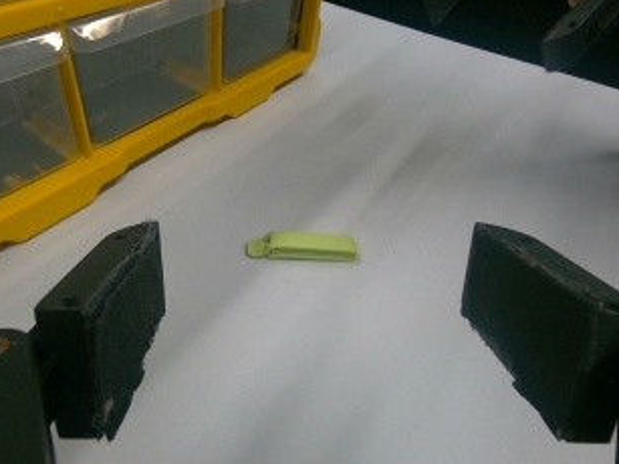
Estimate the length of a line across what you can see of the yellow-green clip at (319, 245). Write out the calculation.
Physical size ≈ 6.6 cm
Endpoints: (249, 243), (357, 247)
Size in the image = √((357 − 249)² + (247 − 243)²) = 108 px
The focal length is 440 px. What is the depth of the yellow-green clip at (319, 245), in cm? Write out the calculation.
Distance from the camera = focal length × physical size ÷ size in the image = 440 × 6.6 ÷ 108 = 26.9 cm
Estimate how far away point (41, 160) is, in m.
0.255
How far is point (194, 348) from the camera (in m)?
0.218
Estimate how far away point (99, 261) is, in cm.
8.1
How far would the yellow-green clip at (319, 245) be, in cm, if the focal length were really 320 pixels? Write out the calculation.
Distance from the camera = focal length × physical size ÷ size in the image = 320 × 6.6 ÷ 108 = 19.6 cm
